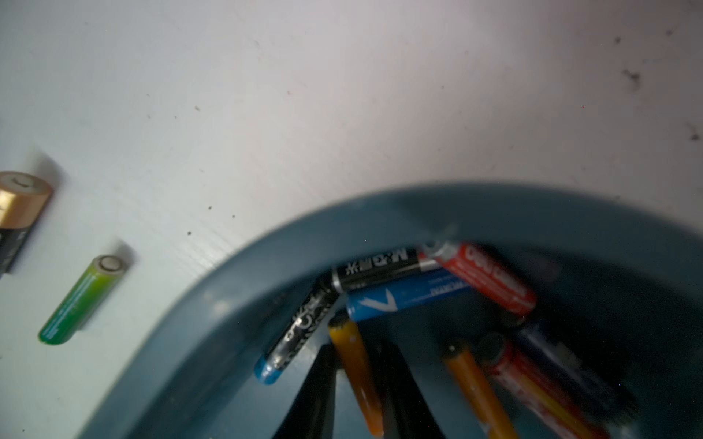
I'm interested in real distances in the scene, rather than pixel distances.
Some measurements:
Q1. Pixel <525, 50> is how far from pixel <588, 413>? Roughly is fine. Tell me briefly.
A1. From pixel <588, 413> to pixel <525, 50> it is 4 in.

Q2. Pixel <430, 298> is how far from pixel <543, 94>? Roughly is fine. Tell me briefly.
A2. From pixel <543, 94> to pixel <430, 298> it is 3 in.

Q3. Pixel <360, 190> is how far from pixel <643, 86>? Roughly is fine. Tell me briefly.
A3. From pixel <643, 86> to pixel <360, 190> it is 4 in.

